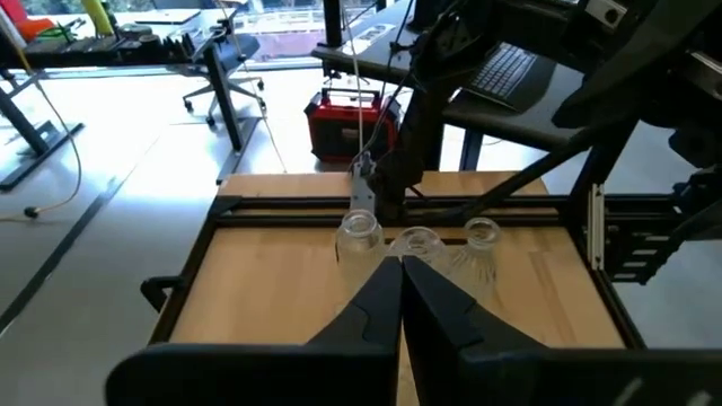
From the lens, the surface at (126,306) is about 161 centimeters away.
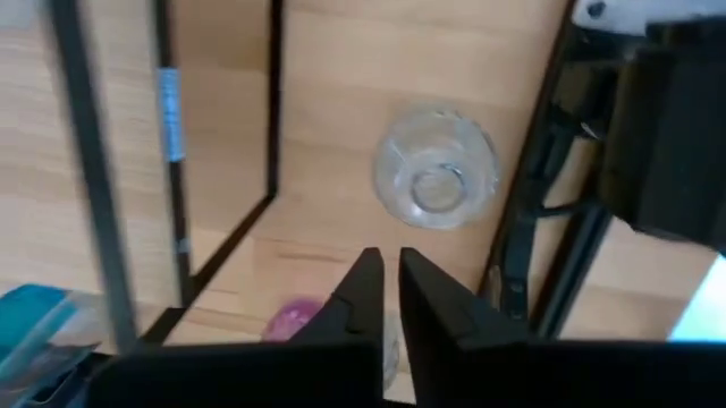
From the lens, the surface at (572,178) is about 28 centimeters away.
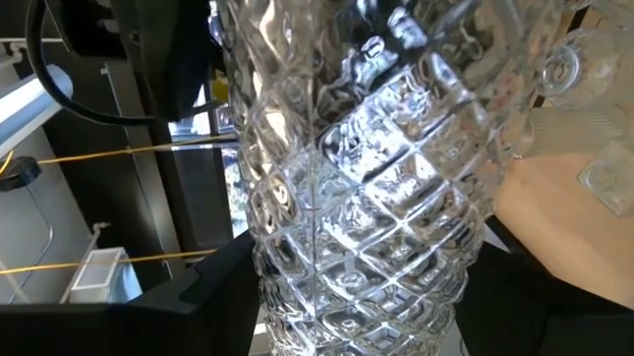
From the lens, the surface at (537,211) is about 61 centimeters away.
